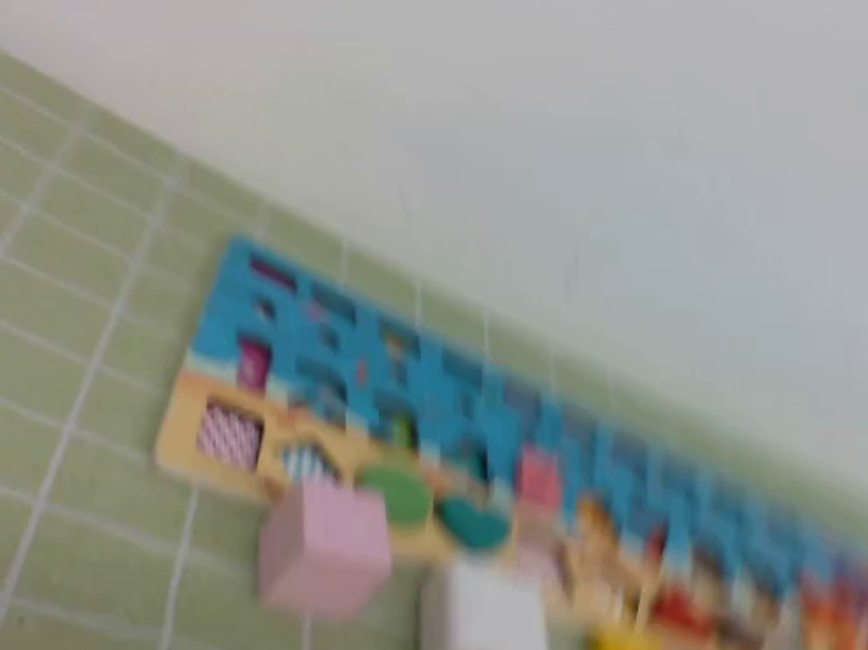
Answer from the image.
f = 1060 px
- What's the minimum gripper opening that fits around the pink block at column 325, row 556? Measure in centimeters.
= 4.7
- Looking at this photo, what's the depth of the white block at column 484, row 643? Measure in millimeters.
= 397
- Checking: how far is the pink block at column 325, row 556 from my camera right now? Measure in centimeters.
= 36.8
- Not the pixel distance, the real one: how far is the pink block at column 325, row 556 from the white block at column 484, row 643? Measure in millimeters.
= 70
